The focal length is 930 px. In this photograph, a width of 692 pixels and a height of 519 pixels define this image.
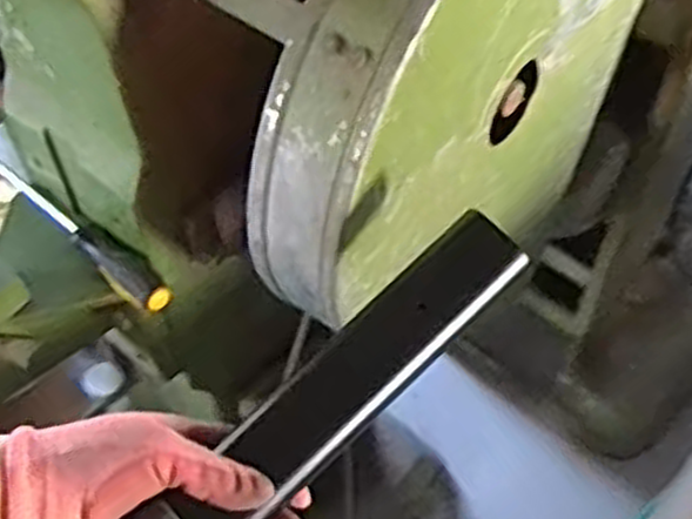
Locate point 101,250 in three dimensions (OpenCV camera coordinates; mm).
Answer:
(-208, -7, 788)

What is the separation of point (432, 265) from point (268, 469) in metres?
0.142

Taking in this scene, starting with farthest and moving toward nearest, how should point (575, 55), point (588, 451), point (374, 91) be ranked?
point (588, 451) > point (575, 55) > point (374, 91)

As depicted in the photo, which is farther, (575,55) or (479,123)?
(575,55)

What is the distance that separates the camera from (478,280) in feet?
1.686

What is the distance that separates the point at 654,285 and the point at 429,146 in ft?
3.637

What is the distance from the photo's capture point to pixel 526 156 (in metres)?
0.782

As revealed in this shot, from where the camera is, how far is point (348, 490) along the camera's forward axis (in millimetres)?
1370

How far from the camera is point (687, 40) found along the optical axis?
3.284 feet

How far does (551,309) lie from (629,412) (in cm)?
21.8

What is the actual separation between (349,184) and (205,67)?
7.28 inches

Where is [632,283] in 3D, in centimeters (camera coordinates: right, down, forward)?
(49.2, 4.2, 159.4)

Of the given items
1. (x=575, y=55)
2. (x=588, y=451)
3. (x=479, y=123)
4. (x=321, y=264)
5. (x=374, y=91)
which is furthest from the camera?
(x=588, y=451)

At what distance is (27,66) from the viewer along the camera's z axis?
0.708 m

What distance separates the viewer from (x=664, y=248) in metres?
1.571

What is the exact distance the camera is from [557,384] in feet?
5.076

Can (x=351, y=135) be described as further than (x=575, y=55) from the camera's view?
No

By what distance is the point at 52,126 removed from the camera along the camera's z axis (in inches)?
29.21

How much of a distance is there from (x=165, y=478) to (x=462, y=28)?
29.8cm

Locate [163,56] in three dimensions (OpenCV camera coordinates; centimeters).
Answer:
(-12.4, -13.8, 63.6)

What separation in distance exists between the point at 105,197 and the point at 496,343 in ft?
3.029

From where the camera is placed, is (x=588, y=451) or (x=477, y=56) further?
(x=588, y=451)

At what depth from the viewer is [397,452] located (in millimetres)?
1432
